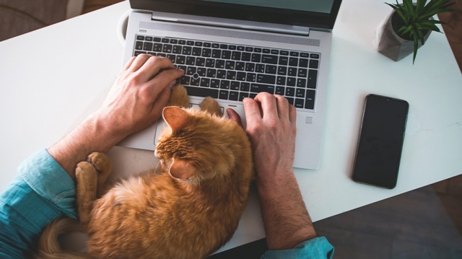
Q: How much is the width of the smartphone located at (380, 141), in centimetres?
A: 7.6 centimetres
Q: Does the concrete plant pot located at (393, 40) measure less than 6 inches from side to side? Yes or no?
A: yes
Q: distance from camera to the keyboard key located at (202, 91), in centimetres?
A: 83.0 centimetres
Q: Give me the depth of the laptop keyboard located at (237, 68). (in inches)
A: 32.8 inches
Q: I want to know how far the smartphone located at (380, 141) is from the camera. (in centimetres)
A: 81.3 centimetres
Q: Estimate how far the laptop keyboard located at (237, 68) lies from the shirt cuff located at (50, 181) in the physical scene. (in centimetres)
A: 36.8 centimetres
